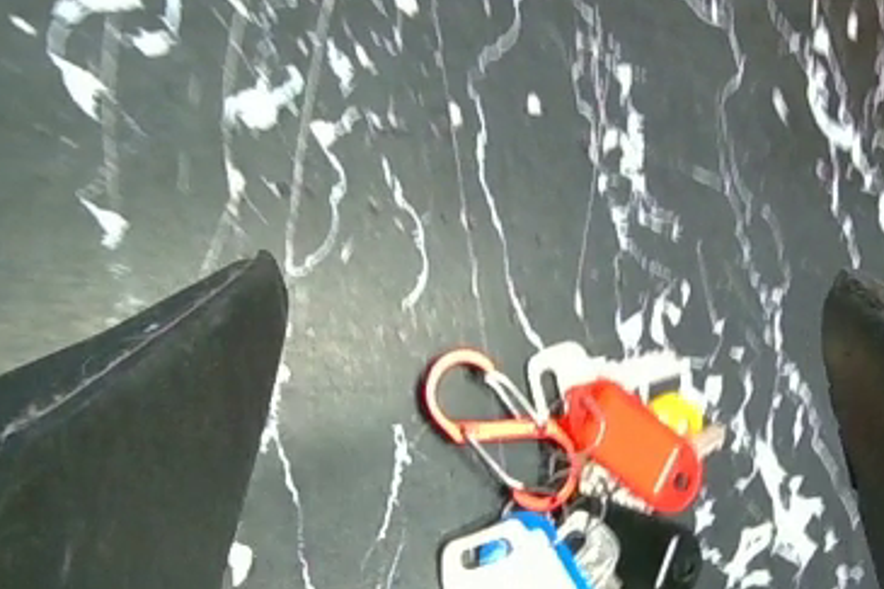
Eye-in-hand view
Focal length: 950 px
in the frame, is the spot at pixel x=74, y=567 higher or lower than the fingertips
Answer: In the frame, the spot at pixel x=74, y=567 appears lower than the fingertips.
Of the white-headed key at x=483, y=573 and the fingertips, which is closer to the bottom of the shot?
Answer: The white-headed key at x=483, y=573 is closer to the bottom edge than the fingertips.
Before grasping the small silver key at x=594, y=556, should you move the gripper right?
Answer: yes
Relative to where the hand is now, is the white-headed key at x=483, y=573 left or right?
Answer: Left, no doubt.
